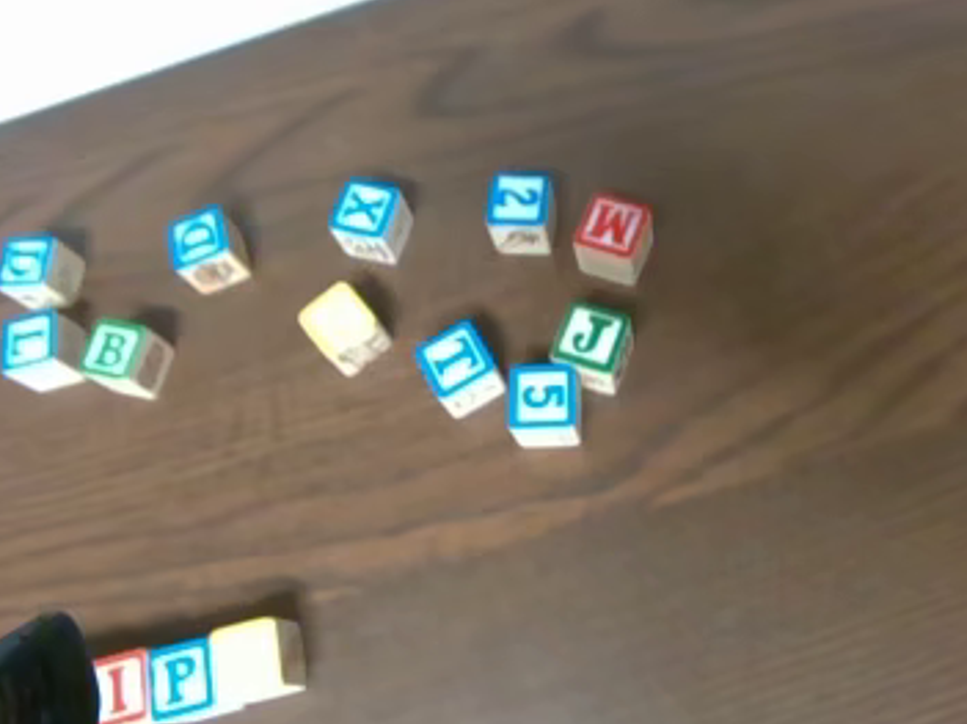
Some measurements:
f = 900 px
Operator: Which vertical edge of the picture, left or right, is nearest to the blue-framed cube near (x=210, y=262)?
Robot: left
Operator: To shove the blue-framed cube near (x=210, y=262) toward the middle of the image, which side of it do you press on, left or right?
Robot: left
